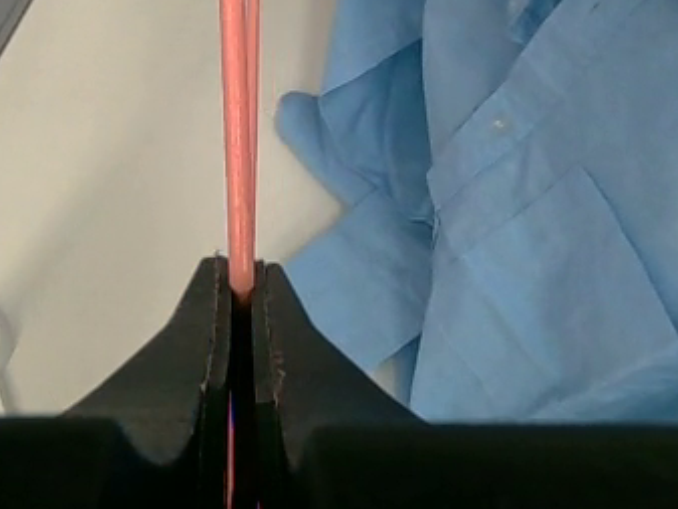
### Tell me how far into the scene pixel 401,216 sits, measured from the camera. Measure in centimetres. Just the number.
55.7

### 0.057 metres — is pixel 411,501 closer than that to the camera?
yes

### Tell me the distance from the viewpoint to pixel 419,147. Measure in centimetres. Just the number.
56.0

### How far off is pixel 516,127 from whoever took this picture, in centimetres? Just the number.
41.3

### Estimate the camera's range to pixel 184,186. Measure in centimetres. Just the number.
58.8

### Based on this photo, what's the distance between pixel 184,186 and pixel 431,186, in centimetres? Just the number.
21.5

